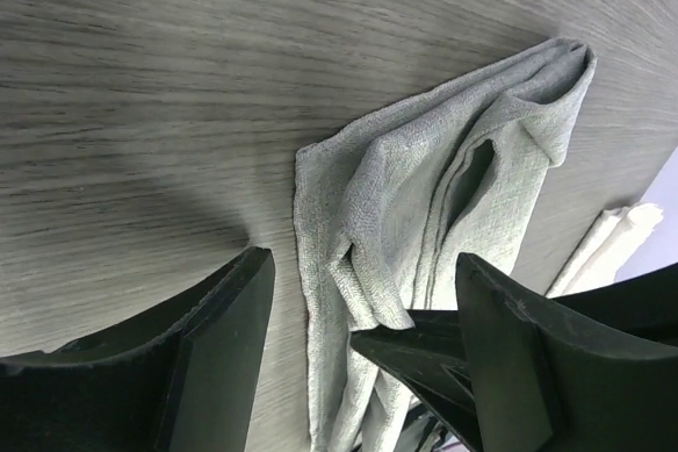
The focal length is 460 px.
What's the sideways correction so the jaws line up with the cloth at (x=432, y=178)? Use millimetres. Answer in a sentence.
The left/right gap between the gripper fingers and the cloth at (x=432, y=178) measures 28 millimetres to the right.
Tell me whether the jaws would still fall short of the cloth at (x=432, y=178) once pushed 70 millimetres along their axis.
No
